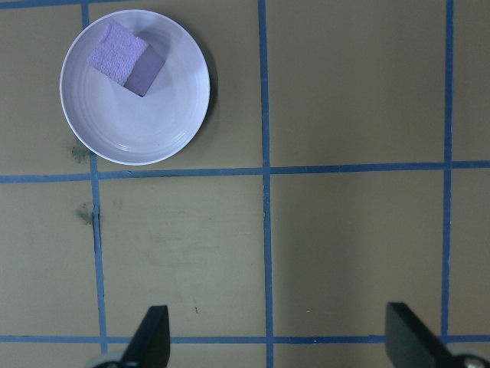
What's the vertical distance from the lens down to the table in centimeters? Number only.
47.9
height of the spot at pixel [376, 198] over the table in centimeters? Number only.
0.0
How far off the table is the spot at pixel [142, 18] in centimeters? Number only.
2.0
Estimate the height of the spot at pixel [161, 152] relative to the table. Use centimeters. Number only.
1.5
